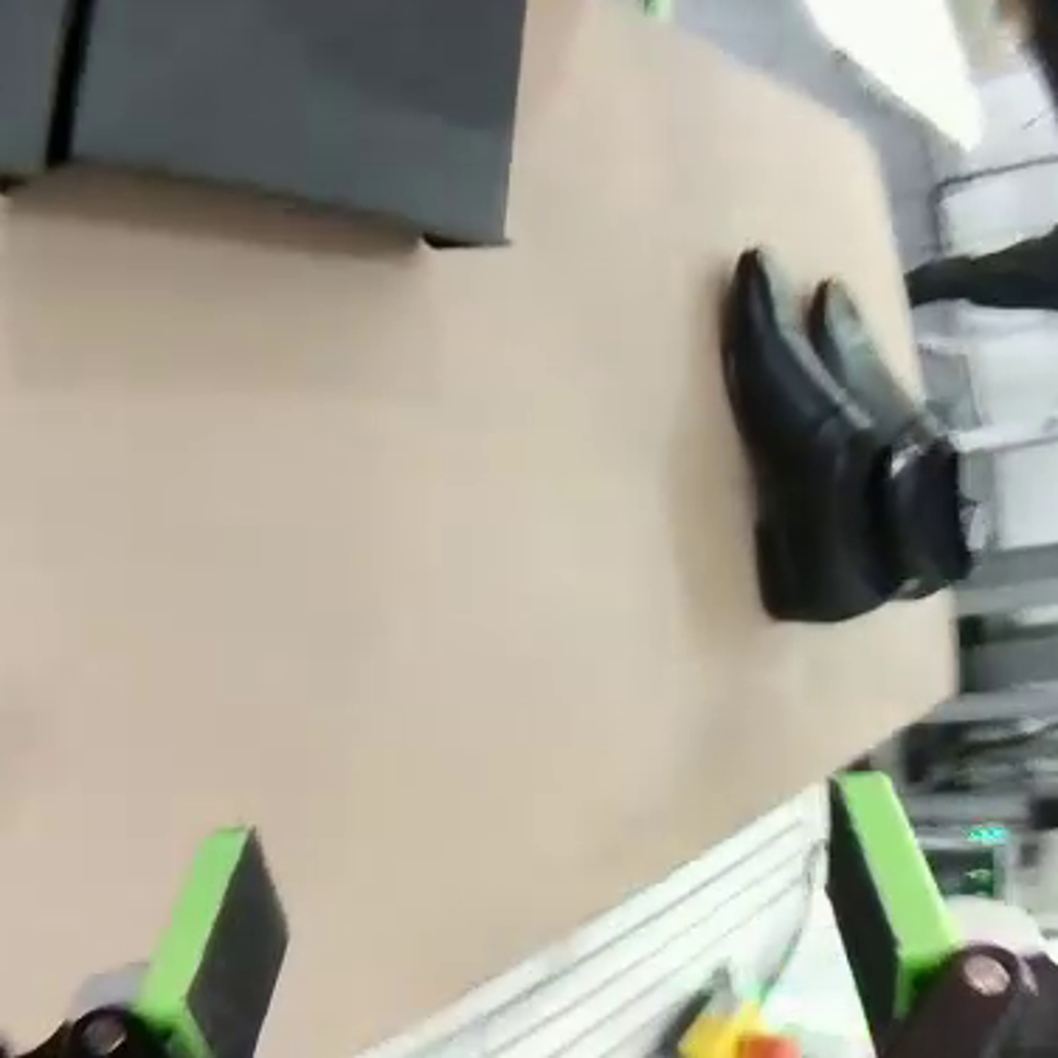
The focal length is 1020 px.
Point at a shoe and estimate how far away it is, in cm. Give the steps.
Position in the image: (808, 437)
Edge pixels: (787, 322), (837, 621)
Size in pixels = √((837 - 787)² + (621 - 322)²) = 303 px
Real size ≈ 21.3 cm
Distance from the camera = focal length × real size / size in pixels = 1020 × 21.3 / 303 = 71.7 cm
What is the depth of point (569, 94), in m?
0.606
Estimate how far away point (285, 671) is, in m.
0.418
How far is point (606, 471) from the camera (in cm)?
59.5
